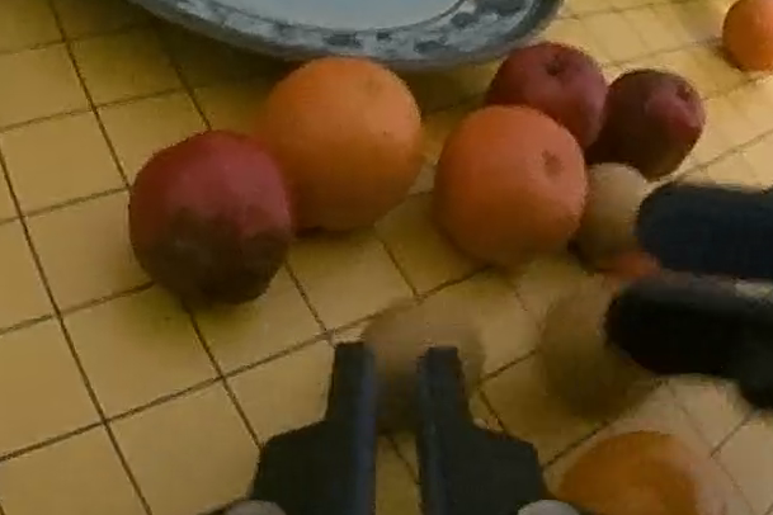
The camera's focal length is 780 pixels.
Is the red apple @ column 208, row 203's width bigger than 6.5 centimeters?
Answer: No.
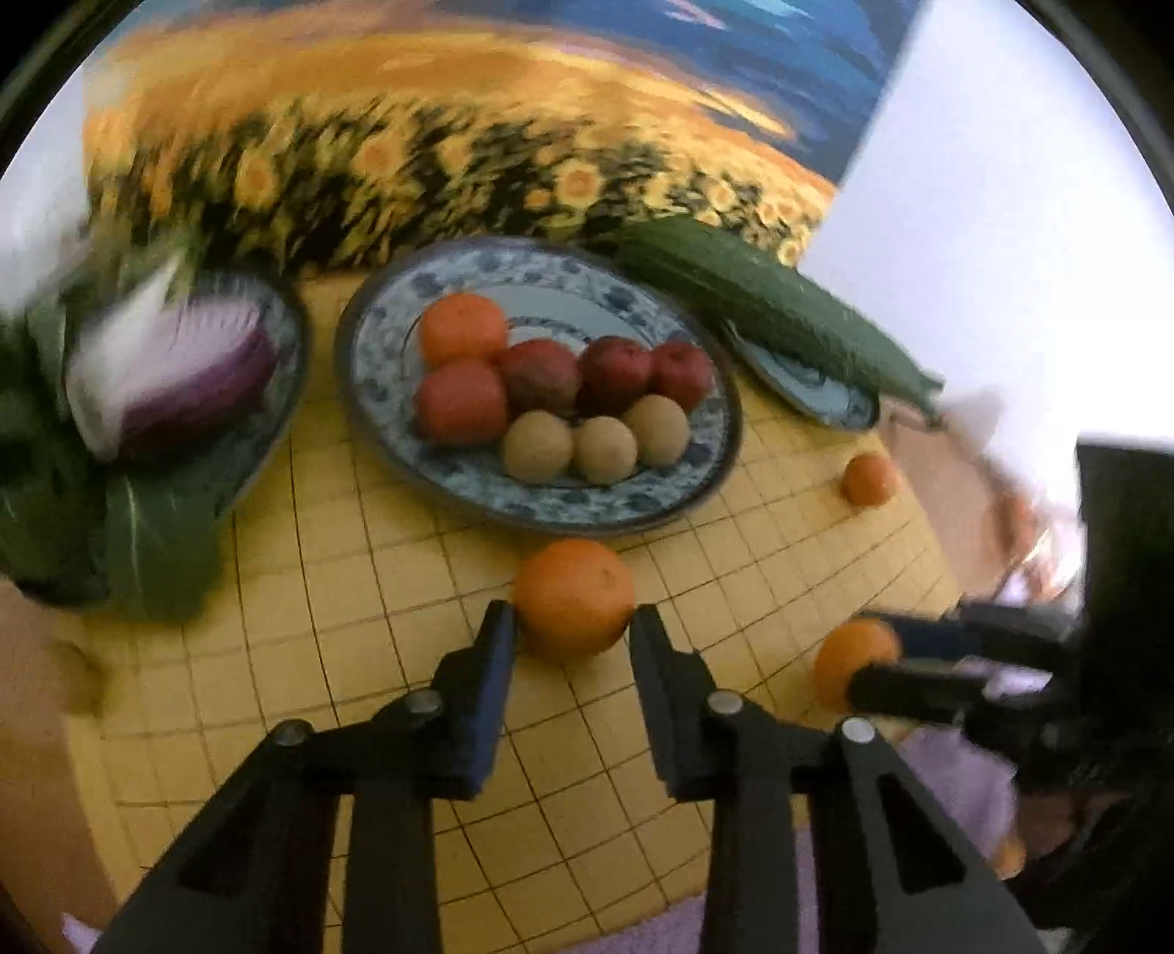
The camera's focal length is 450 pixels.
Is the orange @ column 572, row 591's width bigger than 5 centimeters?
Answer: No.
